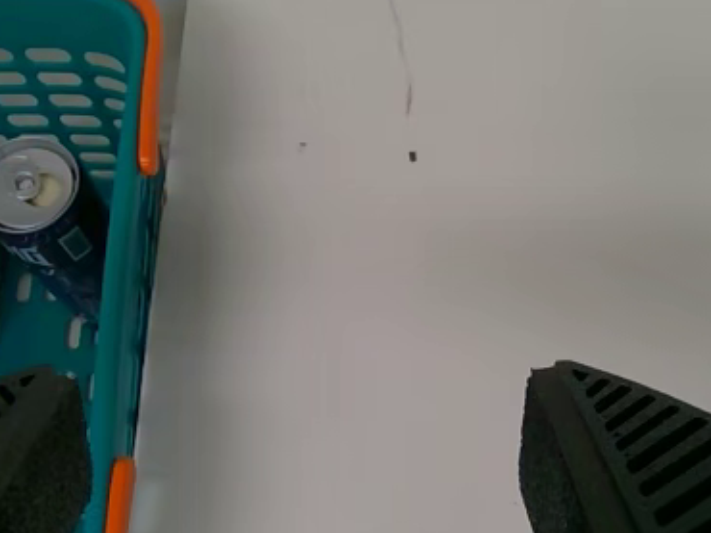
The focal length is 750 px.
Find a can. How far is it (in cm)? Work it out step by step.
Position in the image: (33, 195)
Edges: (20, 258), (91, 187)
Size in the image = sqrt((91 - 20)^2 + (258 - 187)^2) = 100 px
Physical size ≈ 5.1 cm
Distance = focal length * physical size / size in the image = 750 * 5.1 / 100 = 38.2 cm
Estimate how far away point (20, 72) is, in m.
0.428
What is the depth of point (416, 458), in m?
0.341
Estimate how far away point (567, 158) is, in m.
0.393
